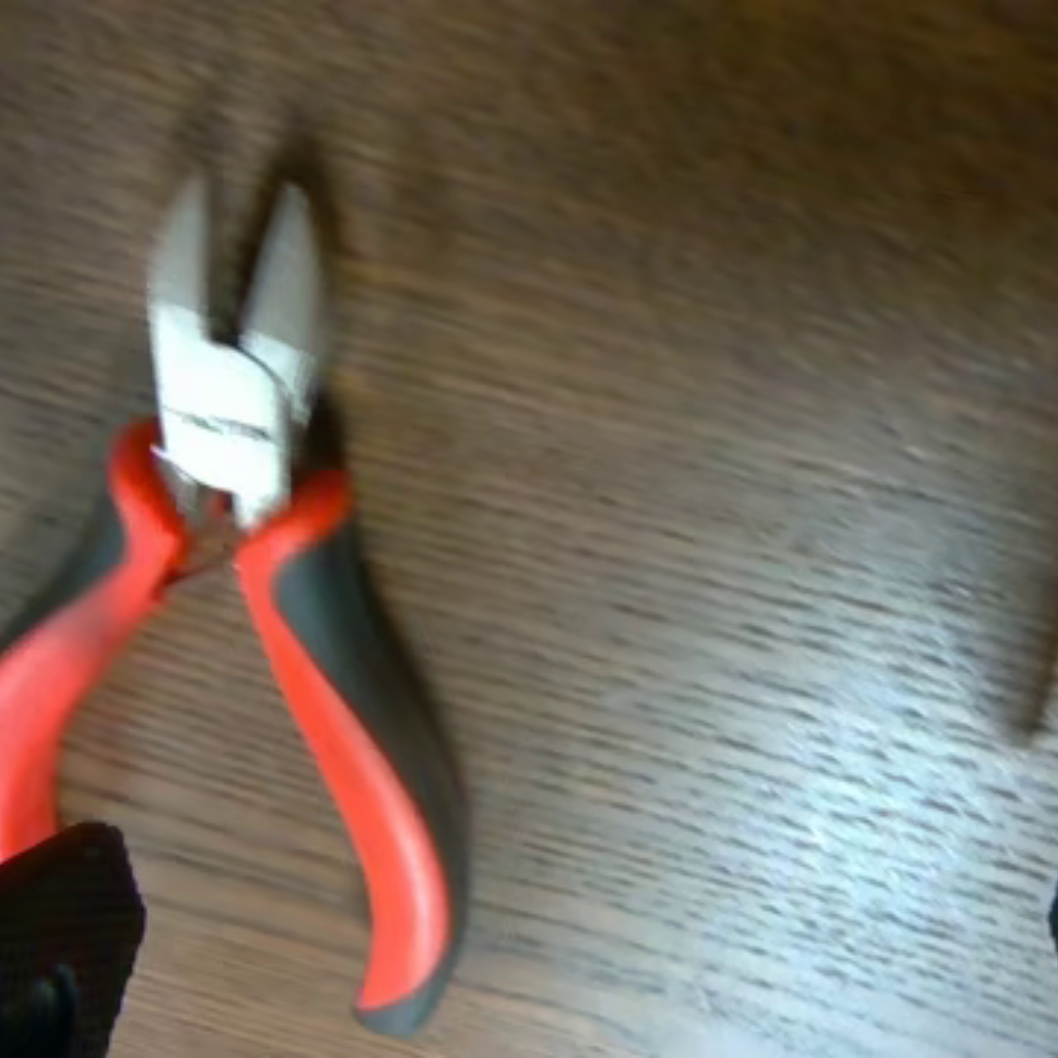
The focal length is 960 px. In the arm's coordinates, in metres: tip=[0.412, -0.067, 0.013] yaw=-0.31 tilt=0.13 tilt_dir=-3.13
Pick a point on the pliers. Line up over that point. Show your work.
Pliers: pixel (224, 454)
Spot straight below the gripper: (613, 732)
Error right in the image ≈ -0.037 m
Error up in the image ≈ 0.038 m
Image right, in the arm's axes = (cos(yaw), sin(yaw)) = (cos(-0.31), sin(-0.31)) = (0.952, -0.305)
Image up, in the arm's axes = (-sin(yaw), cos(yaw)) = (0.305, 0.952)
Move = error right × image right + error up × image up = -0.037 × (0.952, -0.305) + 0.038 × (0.305, 0.952) = (-0.024, 0.047) m
Target = tip + move = (0.412, -0.067) + (-0.024, 0.047) = (0.388, -0.020) m
Distance to move = √((-0.024)² + 0.047²) = 0.053 m
Already lined up (within 0.02 m)? 0.053 ≥ 0.02, so no
